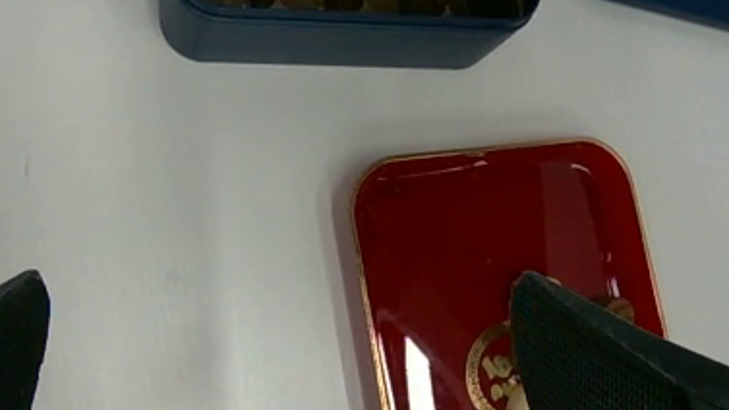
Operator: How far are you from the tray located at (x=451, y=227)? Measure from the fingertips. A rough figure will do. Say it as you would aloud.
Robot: twenty-six centimetres
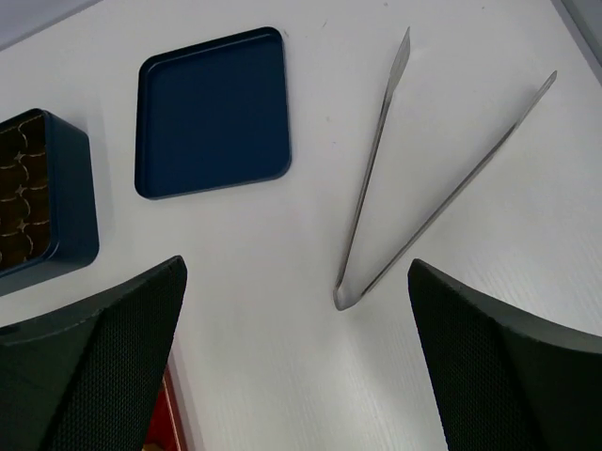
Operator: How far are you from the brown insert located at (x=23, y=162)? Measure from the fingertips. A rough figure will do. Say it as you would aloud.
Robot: forty-four centimetres
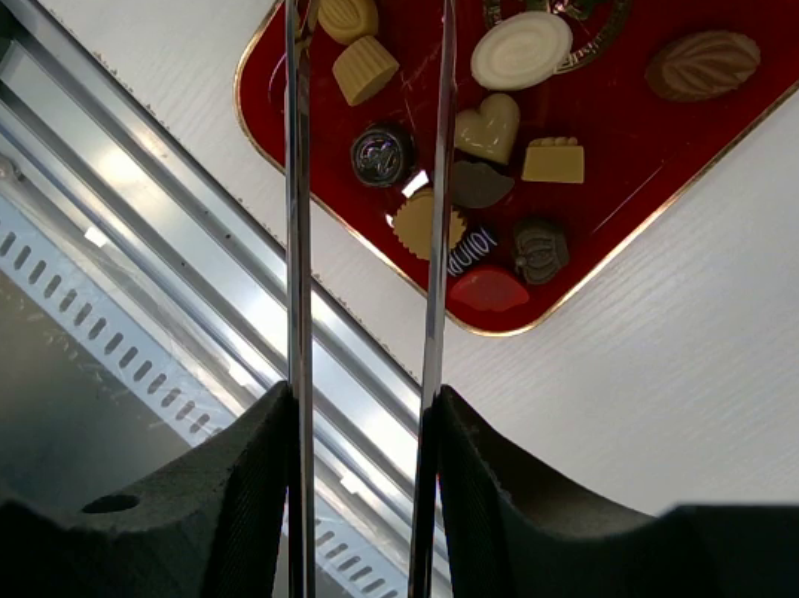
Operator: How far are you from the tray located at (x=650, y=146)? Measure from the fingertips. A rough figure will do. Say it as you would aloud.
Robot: seventeen centimetres
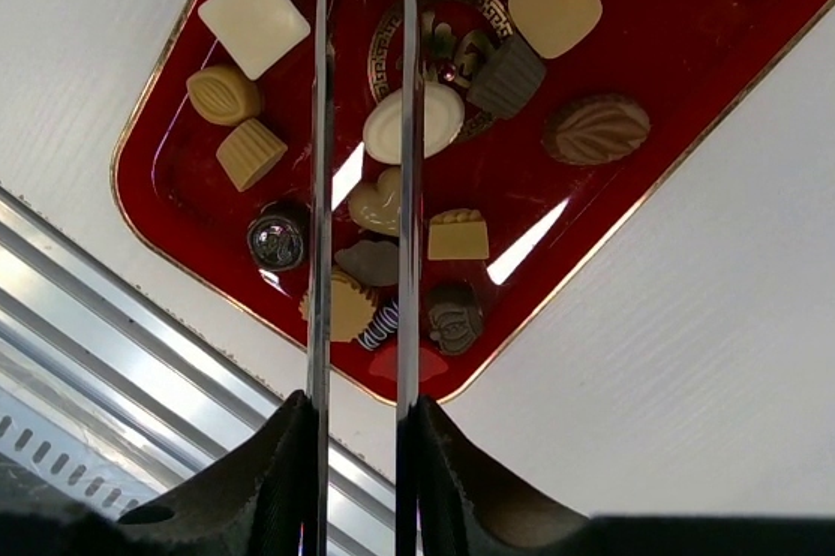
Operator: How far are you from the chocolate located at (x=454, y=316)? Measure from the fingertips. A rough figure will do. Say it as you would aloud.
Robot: ten centimetres
